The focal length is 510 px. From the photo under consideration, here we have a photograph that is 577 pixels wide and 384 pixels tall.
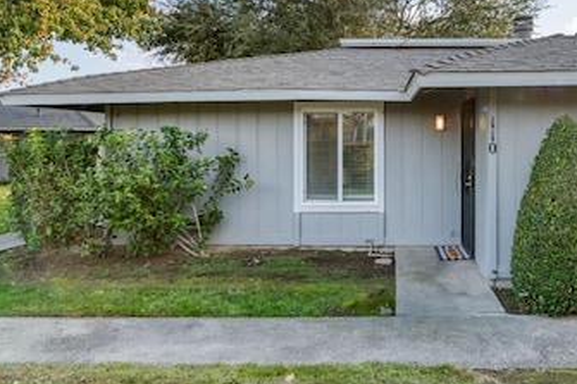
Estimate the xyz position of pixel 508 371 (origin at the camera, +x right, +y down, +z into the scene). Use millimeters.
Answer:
(1531, 1241, 3412)

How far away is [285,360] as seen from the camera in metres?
3.89

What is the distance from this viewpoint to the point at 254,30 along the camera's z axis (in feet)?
66.2

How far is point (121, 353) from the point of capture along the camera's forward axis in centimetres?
427

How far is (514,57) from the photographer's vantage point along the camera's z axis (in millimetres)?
5231

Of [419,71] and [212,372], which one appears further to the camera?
[419,71]

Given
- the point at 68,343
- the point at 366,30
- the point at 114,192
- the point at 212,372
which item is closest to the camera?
the point at 212,372

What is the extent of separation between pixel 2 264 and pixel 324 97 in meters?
4.79

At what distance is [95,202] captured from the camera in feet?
23.1

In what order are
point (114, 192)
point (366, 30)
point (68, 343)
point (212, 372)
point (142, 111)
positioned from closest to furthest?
point (212, 372) → point (68, 343) → point (114, 192) → point (142, 111) → point (366, 30)

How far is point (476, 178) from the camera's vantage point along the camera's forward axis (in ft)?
19.7

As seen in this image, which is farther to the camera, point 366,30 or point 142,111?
point 366,30

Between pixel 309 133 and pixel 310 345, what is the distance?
394cm

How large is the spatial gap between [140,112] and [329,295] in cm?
435

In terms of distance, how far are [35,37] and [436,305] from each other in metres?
14.4

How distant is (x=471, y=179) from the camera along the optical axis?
21.1 ft

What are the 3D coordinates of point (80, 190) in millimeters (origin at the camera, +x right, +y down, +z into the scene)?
(-2580, -58, 7156)

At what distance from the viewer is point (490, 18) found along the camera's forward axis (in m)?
20.6

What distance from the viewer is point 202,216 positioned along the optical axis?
7.60 metres

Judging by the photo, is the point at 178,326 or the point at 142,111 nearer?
the point at 178,326

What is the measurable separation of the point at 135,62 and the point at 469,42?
51.9ft

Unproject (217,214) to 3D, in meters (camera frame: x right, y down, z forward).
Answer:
(-0.94, 0.29, 7.61)

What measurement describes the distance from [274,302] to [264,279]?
888mm
